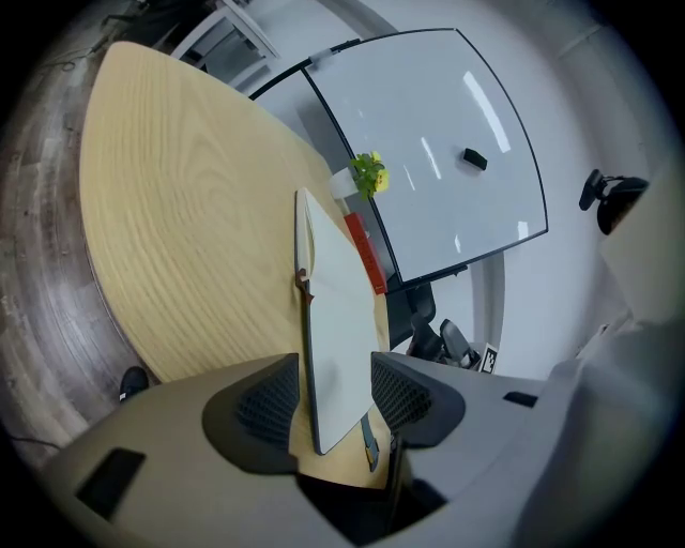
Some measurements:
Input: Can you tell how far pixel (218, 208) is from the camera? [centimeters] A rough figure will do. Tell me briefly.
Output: The range from the camera to pixel (218, 208) is 9 cm.
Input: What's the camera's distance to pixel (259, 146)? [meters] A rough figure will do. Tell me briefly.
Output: In this image, the depth of pixel (259, 146) is roughly 0.15 m.
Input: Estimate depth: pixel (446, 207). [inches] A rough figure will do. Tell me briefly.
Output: Pixel (446, 207) lies at roughly 23 in from the camera.
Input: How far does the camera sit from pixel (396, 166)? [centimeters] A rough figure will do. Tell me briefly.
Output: The estimated depth of pixel (396, 166) from the camera is 57 cm.
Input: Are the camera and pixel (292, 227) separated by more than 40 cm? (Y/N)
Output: N.
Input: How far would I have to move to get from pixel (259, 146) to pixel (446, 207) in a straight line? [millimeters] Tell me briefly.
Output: distance from pixel (259, 146) to pixel (446, 207) is roughly 703 mm
